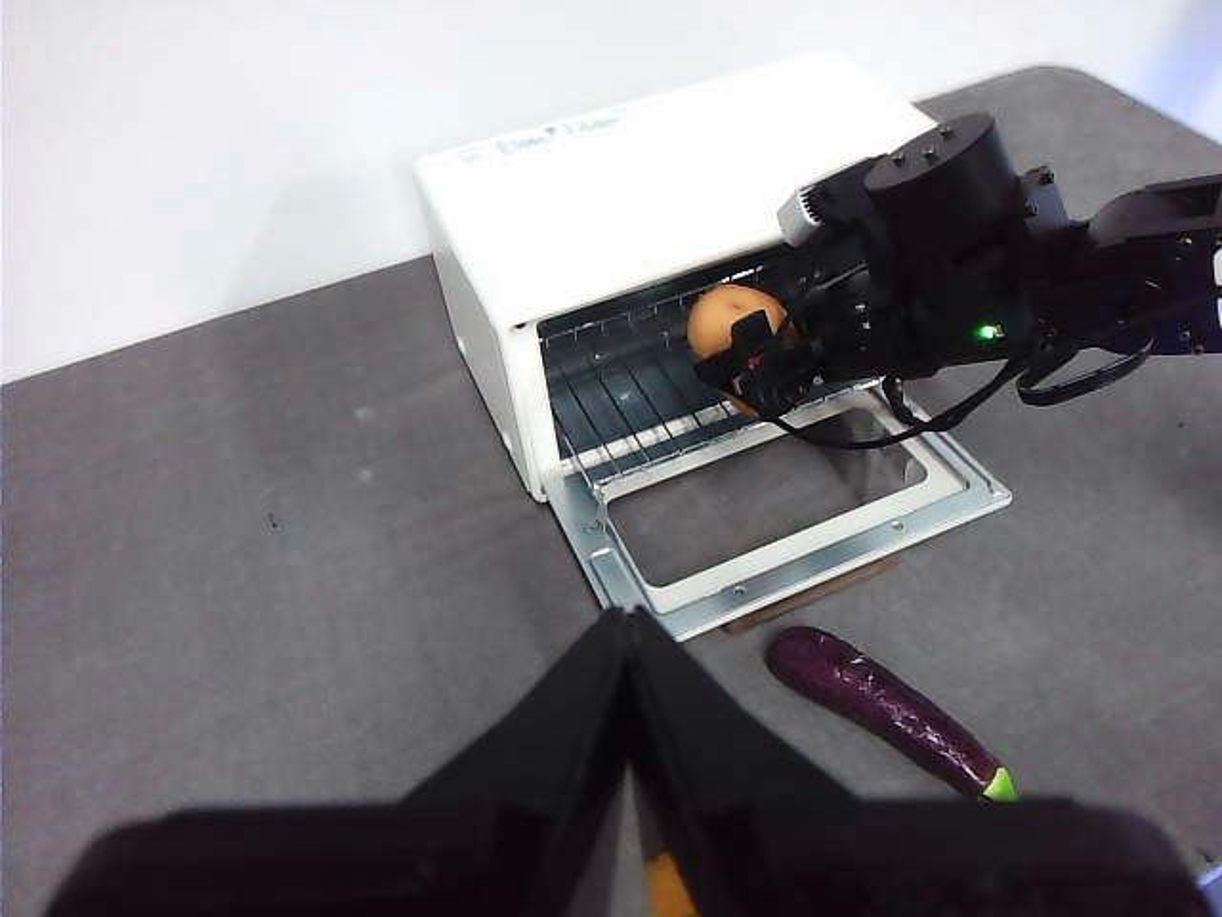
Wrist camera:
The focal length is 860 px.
From this photo, how wide is the eggplant?
0.036 m
Which sits closer to the camera, the eggplant or the table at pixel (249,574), in this frame?
the eggplant
